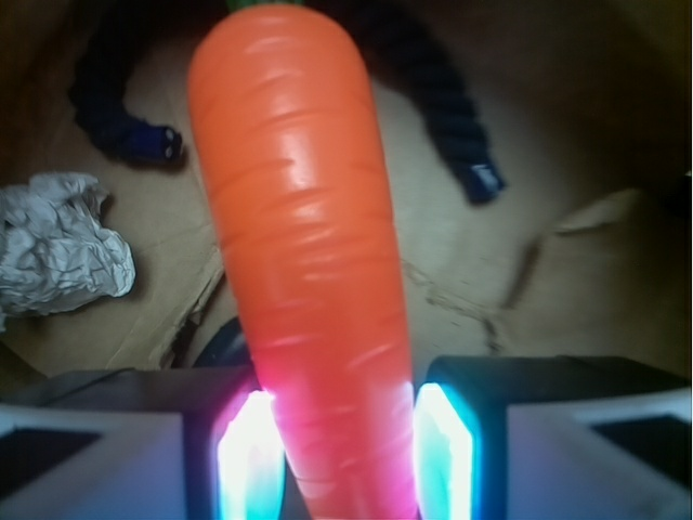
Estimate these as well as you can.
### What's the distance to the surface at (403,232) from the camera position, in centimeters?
14.9 cm

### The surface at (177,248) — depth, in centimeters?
14.5 cm

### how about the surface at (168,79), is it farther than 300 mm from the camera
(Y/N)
N

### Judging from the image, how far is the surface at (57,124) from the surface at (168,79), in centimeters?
5.2 cm

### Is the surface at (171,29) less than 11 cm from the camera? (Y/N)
N

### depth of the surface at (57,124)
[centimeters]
14.5 cm

